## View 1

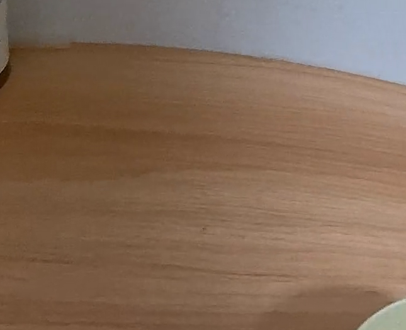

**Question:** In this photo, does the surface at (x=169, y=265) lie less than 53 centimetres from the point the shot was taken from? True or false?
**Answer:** true

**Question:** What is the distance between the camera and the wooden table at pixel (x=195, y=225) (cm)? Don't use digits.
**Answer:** twenty-six centimetres

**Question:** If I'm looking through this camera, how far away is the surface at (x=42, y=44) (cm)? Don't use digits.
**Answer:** thirty-six centimetres

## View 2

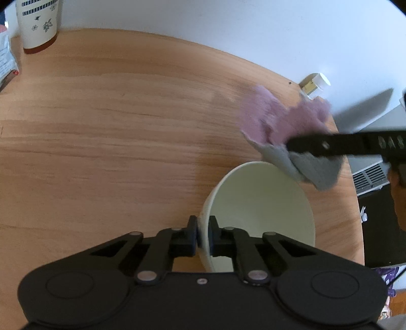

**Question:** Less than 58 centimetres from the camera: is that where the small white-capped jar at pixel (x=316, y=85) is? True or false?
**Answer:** true

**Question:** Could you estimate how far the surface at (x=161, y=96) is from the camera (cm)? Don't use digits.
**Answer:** twenty-two centimetres

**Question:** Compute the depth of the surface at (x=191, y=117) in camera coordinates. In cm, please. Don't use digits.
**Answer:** twenty-three centimetres

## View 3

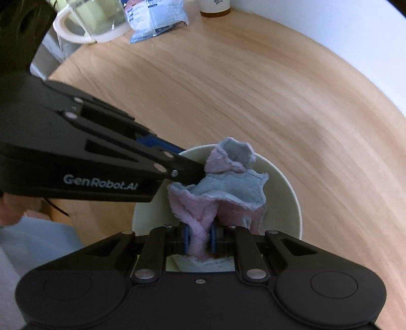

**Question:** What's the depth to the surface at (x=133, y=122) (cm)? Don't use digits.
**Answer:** twelve centimetres

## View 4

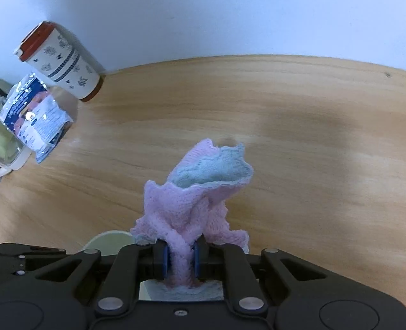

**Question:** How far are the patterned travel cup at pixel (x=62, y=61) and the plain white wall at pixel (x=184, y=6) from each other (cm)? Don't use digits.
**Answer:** twenty-four centimetres

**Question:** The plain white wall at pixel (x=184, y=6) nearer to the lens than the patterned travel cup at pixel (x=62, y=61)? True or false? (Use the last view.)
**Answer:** true

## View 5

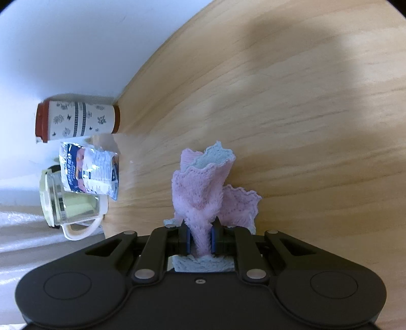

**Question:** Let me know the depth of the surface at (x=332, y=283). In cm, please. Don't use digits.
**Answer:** four centimetres

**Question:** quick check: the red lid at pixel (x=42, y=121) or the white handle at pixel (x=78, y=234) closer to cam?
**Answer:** the red lid

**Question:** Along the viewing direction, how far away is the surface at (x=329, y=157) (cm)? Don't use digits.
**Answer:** twelve centimetres

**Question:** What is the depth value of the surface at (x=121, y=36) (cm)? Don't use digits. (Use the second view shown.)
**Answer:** twenty-three centimetres

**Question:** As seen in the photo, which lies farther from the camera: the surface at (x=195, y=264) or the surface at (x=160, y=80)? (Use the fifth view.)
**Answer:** the surface at (x=160, y=80)

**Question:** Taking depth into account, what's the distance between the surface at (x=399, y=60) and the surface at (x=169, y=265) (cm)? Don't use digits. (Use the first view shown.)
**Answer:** twenty-five centimetres

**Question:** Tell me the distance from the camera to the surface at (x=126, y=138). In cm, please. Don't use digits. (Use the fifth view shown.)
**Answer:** thirty-five centimetres

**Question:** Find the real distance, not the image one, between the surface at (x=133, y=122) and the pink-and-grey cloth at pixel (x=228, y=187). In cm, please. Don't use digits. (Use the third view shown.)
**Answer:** eight centimetres

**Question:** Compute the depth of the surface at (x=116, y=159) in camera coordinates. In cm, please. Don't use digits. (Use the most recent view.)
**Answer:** thirty-nine centimetres

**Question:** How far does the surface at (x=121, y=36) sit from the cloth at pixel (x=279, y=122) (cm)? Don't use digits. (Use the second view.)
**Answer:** twenty-nine centimetres

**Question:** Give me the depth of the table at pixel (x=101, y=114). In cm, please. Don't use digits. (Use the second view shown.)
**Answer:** eighteen centimetres

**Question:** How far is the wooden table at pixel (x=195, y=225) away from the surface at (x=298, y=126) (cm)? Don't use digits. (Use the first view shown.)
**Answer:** eleven centimetres

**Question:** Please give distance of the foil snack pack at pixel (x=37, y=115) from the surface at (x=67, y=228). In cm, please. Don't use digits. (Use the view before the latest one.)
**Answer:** twenty-four centimetres

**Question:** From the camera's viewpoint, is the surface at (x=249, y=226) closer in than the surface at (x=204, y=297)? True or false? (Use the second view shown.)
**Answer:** false

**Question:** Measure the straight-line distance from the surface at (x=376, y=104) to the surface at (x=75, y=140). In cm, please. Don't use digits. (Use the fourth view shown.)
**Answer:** forty-six centimetres

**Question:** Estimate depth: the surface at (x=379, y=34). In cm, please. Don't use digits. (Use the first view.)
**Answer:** thirty-four centimetres

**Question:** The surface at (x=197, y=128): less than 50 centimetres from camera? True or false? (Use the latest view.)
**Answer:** true

